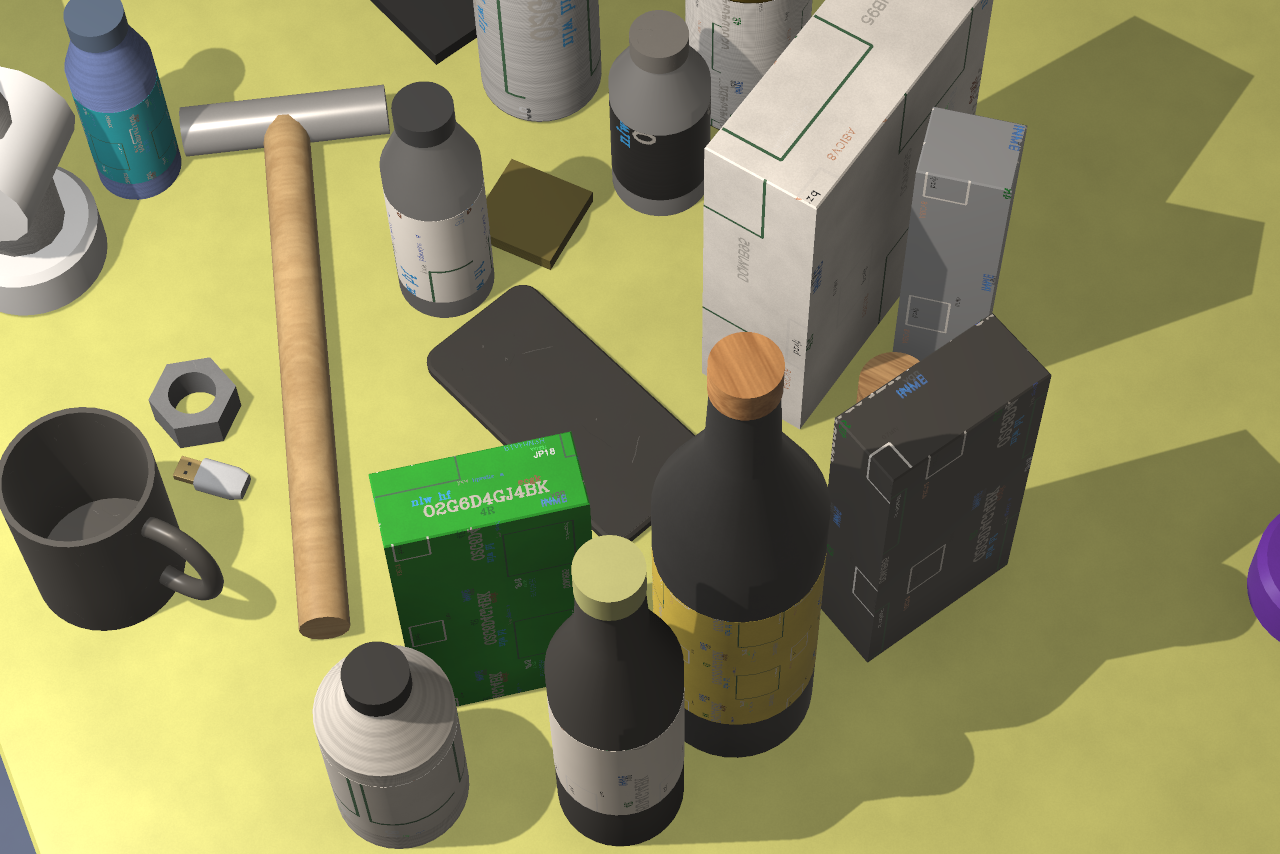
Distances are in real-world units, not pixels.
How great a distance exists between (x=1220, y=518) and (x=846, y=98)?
29.9cm

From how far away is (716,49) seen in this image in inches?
54.94

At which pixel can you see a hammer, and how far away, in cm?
(299, 313), 137.6 cm

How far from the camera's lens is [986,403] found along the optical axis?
1160mm

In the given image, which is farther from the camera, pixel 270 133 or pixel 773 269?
pixel 270 133

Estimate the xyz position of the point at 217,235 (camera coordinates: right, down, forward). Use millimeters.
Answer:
(-225, -102, 1431)

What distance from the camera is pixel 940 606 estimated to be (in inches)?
51.54

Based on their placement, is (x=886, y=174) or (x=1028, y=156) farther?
(x=1028, y=156)

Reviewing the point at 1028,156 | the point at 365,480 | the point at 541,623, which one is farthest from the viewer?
the point at 1028,156

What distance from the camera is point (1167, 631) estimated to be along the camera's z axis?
130.9 cm

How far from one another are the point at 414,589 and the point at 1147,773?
364 mm

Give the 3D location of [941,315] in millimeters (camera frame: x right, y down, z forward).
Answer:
(148, -55, 1324)

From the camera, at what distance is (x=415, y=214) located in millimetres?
1322

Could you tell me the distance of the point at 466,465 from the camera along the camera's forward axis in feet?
3.795

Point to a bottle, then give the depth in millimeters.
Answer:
(742, 557), 1109 millimeters

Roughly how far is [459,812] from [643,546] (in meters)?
0.166

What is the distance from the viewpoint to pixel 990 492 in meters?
1.231

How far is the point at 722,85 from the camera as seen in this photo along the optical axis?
141.9 cm

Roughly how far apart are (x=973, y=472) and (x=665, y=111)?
275 mm
